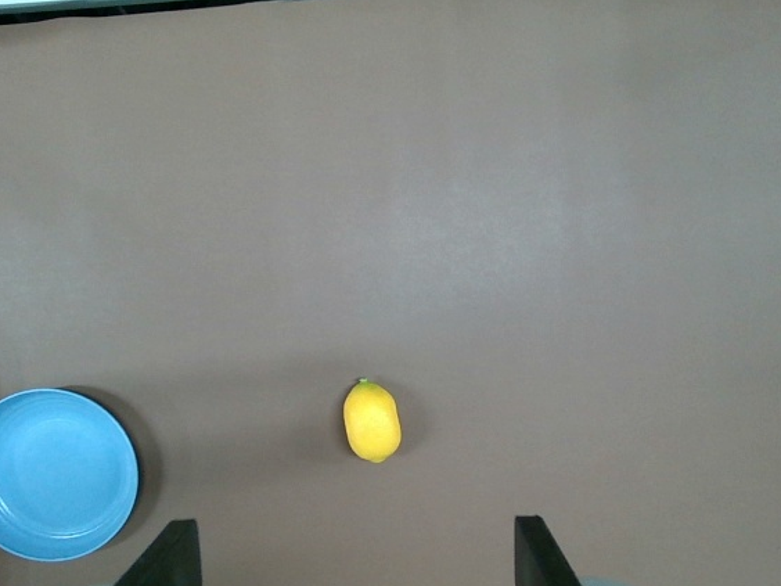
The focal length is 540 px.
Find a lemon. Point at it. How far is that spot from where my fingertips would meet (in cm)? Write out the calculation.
Where the fingertips would meet: pixel (358, 524), depth ≈ 16.4 cm
Lemon: pixel (370, 406), depth ≈ 55.8 cm
Forward = object depth − fingertip depth = 55.8 − 16.4 = 39.4 cm
Right of the fingertips ≈ -1.4 cm
Down from the fingertips ≈ 2.1 cm
Distance = √(forward² + right² + down²) = √(39.4² + (-1.4)² + 2.1²) = 39.5 cm
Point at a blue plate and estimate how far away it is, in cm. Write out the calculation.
Location: (47, 459)
Edges: (48, 389), (48, 560)
Apparent size = 560 − 389 = 171 px
Physical size ≈ 19.4 cm
Distance = focal length × physical size / apparent size = 540 × 19.4 / 171 = 61.3 cm
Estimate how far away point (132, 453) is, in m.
0.59
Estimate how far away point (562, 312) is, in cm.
61.7
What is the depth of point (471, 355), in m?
0.62
